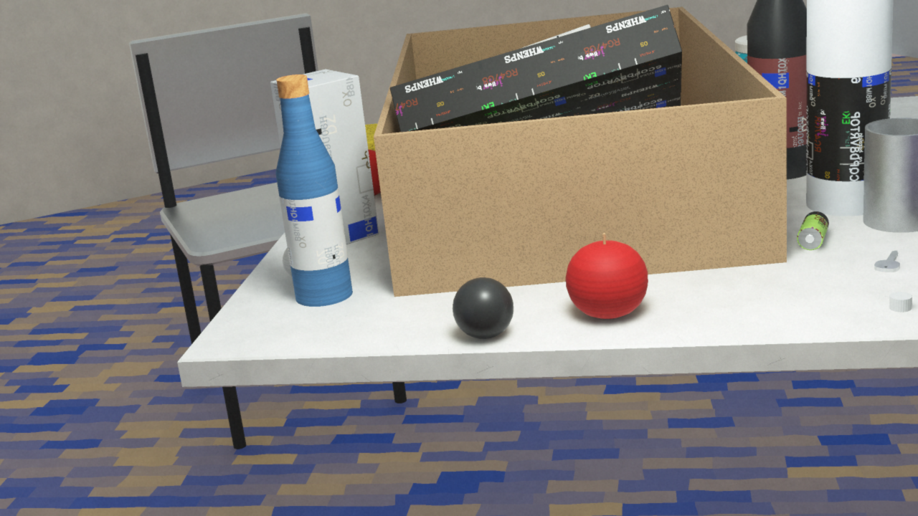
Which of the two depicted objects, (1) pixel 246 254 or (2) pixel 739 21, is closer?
(1) pixel 246 254

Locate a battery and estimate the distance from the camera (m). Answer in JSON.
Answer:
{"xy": [812, 231], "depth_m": 1.206}

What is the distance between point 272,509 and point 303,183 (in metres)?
1.32

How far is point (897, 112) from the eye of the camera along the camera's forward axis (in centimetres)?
168.5

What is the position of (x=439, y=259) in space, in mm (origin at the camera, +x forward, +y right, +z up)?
(1193, -19, -2)

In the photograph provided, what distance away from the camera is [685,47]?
1.66 metres

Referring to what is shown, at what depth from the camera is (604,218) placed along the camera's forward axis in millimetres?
1176

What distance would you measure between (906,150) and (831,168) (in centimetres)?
9.9

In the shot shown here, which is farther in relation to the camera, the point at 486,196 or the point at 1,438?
the point at 1,438

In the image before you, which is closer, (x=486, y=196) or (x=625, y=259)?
(x=625, y=259)

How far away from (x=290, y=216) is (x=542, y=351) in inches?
11.77

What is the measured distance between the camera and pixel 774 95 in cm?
114.7

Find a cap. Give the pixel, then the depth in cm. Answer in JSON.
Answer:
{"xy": [900, 302], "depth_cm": 104.9}

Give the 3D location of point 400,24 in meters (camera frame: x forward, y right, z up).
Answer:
(4.811, -0.239, 0.954)

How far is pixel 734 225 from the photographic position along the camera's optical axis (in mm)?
1177

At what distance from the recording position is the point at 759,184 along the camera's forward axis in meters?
1.16

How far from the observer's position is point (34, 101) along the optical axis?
4.34 meters

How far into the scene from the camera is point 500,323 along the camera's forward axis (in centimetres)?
106.4

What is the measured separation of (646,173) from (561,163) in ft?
0.28
